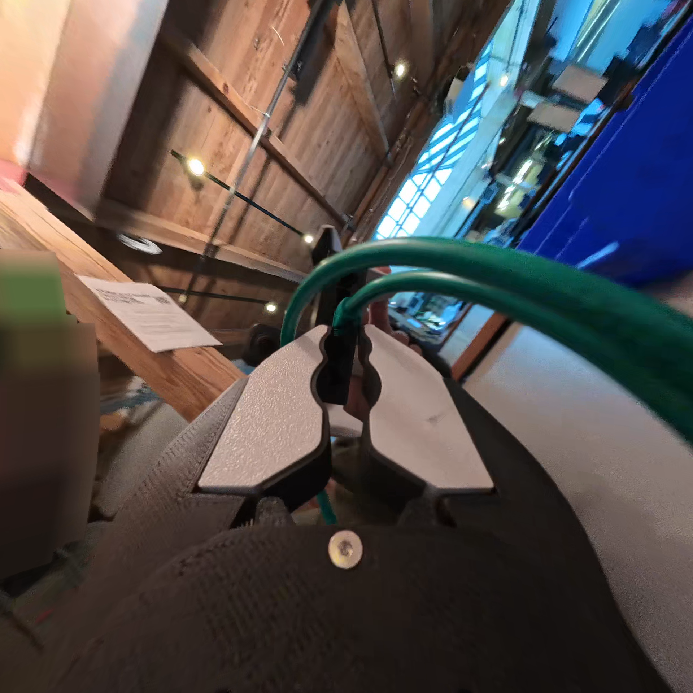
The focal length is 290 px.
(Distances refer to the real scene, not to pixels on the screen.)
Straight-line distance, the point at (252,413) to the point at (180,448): 19 millimeters.
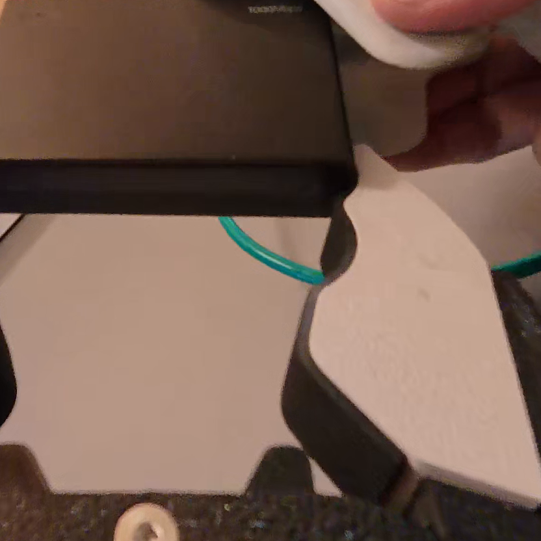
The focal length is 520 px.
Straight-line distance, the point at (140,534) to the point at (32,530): 10 millimeters.
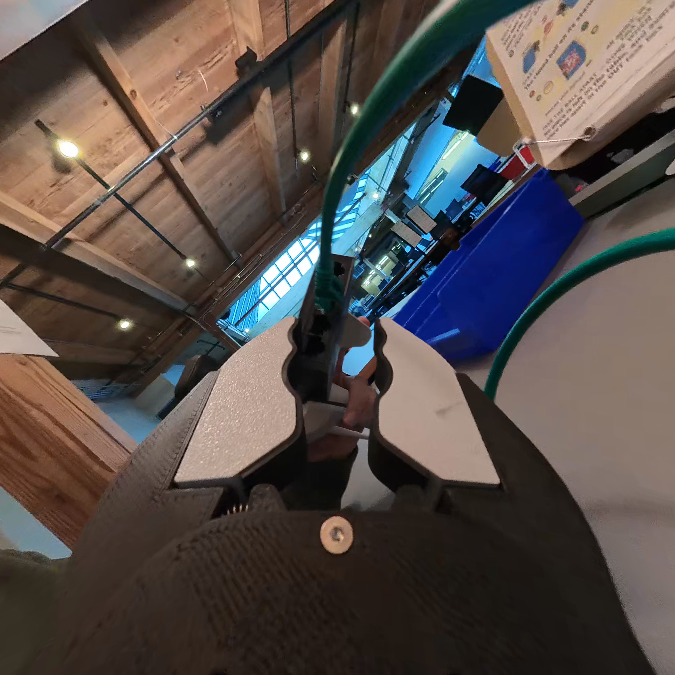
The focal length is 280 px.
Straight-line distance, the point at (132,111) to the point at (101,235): 1314 millimeters.
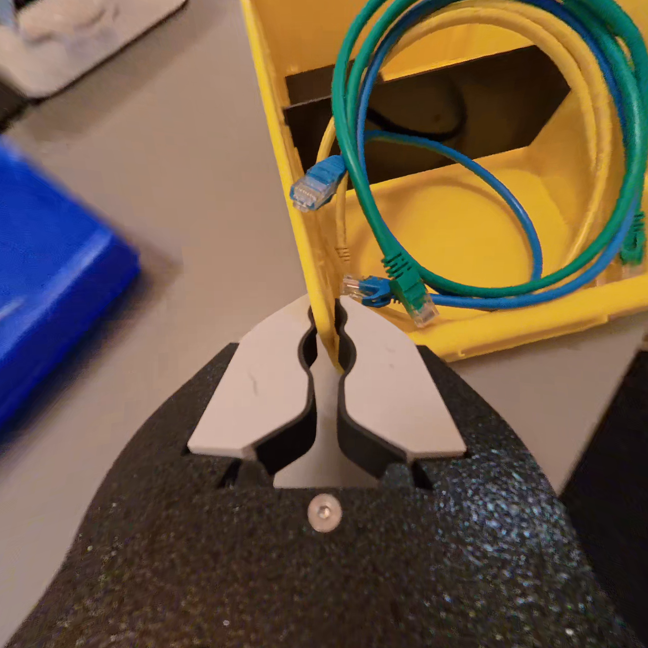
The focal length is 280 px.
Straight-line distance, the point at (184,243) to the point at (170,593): 245 millimeters.
